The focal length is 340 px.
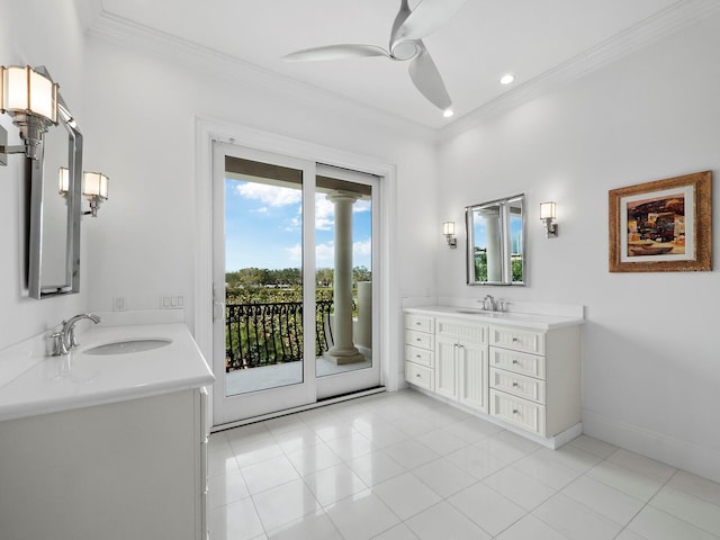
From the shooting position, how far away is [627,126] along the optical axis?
2.53 m

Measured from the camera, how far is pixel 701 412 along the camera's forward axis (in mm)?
2170

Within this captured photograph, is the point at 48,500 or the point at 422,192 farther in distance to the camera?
the point at 422,192

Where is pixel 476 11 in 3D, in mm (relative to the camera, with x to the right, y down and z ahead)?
(776, -1720, 2252)

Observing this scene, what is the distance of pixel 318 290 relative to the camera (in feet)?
11.3

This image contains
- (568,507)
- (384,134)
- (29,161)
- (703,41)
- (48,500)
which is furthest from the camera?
(384,134)

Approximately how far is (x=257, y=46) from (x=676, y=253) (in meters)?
3.36

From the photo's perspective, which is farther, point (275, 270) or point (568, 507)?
point (275, 270)

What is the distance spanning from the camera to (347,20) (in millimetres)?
2338

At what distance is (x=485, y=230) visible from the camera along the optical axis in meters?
3.55

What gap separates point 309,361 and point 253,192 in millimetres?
1677

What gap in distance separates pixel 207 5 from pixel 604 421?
13.5 ft

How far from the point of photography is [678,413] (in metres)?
2.27

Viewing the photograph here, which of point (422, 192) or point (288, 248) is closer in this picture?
point (288, 248)

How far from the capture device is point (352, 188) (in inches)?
146

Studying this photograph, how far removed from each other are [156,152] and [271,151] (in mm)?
936

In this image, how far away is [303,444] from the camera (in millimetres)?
2545

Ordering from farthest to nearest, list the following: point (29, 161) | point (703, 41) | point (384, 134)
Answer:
point (384, 134), point (703, 41), point (29, 161)

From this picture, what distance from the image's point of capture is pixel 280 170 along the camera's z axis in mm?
3199

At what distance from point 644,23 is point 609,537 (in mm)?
3199

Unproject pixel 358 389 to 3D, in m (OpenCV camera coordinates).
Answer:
(-0.02, 1.29, 3.64)

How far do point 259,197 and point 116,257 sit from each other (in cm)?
121

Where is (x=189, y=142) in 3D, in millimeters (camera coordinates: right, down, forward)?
(-1333, -999, 2645)
